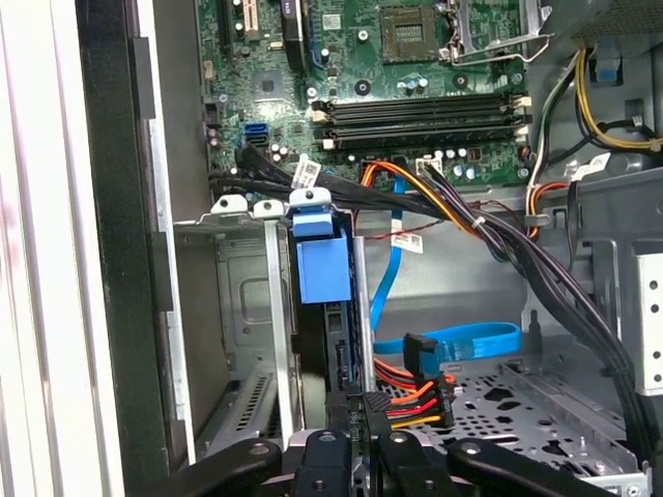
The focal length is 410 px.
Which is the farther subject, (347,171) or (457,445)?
(347,171)

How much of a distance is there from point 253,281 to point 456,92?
0.21 metres

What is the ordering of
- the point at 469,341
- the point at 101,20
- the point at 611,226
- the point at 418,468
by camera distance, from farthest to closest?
the point at 611,226 → the point at 469,341 → the point at 101,20 → the point at 418,468

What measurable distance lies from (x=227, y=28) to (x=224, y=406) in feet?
0.88

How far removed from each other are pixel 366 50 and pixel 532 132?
145mm

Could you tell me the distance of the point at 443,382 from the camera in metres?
0.19

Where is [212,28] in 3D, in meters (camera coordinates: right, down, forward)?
(-0.088, -0.170, 0.308)

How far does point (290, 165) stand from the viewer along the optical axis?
0.31m

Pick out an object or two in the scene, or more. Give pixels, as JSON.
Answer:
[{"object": "blue data cable", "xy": [456, 343]}]

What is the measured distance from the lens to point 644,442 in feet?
0.63

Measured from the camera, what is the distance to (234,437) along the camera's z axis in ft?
0.71

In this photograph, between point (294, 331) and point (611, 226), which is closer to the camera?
point (294, 331)

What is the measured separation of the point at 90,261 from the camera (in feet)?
1.08

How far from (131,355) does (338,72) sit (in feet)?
0.82

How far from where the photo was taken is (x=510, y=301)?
13.24 inches

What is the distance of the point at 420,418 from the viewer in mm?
176

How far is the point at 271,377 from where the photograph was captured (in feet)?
1.02

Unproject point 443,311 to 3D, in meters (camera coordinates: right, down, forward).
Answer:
(0.094, 0.048, 0.337)
